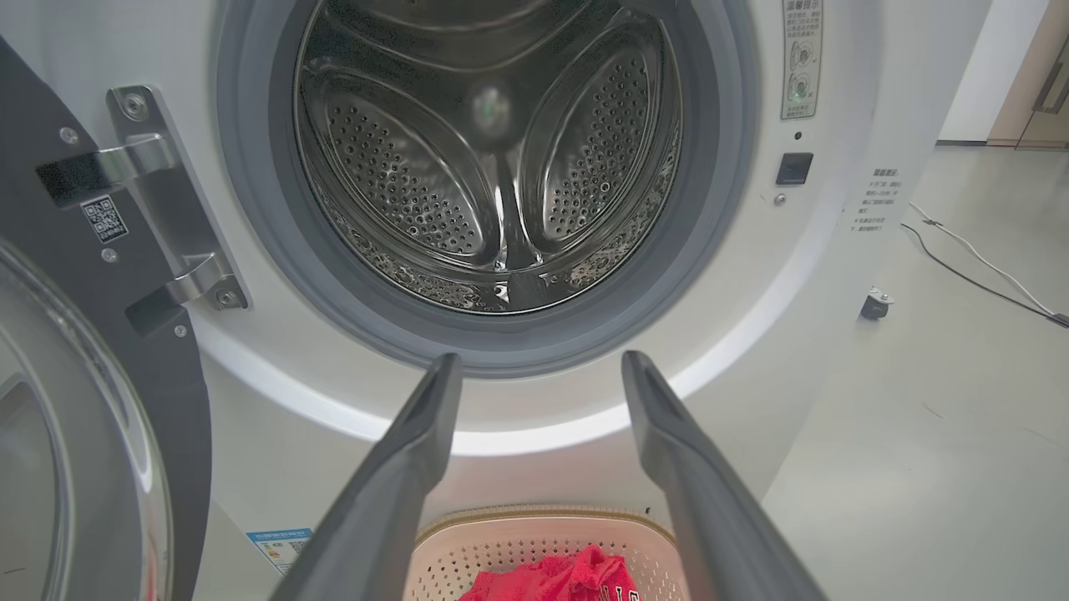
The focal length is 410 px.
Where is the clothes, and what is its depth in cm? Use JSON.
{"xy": [560, 578], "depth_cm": 31.1}
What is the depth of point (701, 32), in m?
0.21
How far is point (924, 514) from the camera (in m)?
0.56
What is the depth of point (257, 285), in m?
0.25
